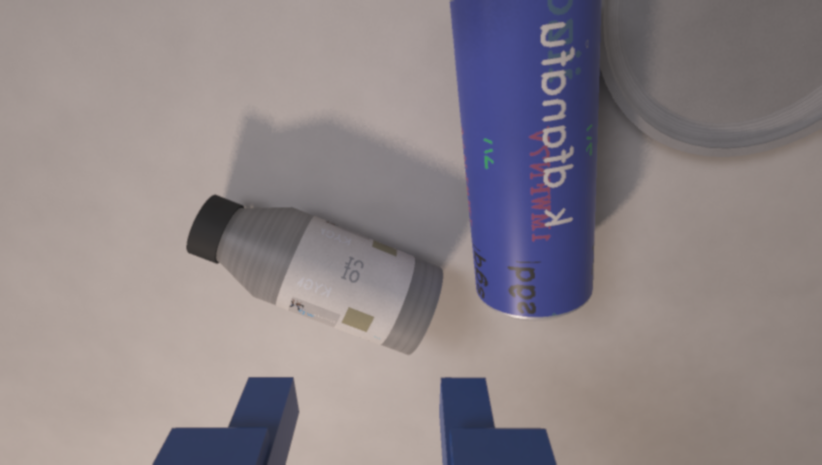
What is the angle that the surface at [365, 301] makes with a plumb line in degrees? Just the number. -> 73
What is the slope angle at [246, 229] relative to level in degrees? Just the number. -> 53
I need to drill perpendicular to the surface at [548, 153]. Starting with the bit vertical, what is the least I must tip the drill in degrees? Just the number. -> 6
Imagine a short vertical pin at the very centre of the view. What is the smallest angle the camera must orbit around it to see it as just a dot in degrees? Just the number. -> 24
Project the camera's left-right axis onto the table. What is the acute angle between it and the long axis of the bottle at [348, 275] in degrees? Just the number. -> 24
